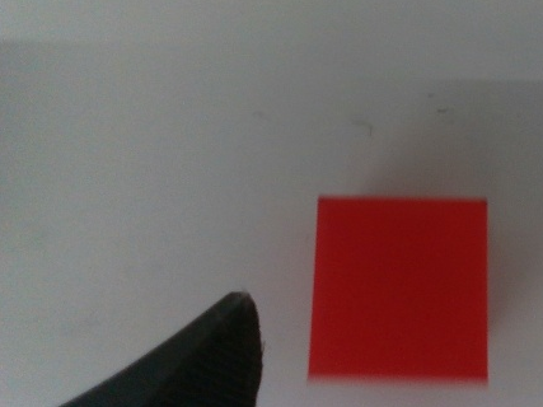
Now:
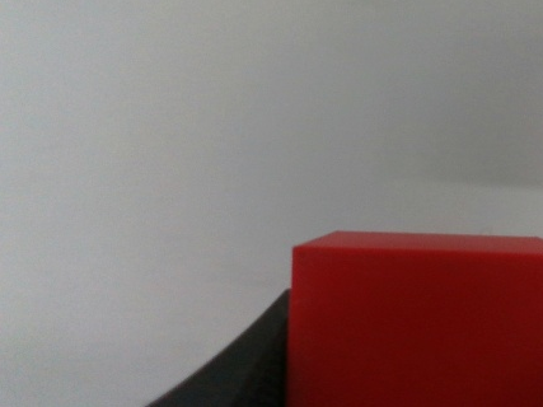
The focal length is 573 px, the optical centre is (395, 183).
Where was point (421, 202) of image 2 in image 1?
out of view
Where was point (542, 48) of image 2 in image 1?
out of view
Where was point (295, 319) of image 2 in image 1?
on the gripper
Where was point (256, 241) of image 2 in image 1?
out of view
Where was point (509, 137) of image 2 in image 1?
out of view
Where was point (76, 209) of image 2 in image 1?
out of view
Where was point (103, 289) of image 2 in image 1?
out of view
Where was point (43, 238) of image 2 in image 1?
out of view
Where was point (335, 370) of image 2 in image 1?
moved
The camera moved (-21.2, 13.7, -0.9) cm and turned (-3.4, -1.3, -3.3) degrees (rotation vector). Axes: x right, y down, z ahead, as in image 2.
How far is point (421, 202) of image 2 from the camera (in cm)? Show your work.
Same point in image 1: out of view, so can't triangulate
Depth ≈ 21.3 cm
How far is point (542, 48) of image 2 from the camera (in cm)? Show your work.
Same point in image 1: out of view, so can't triangulate
Depth ≈ 21.9 cm
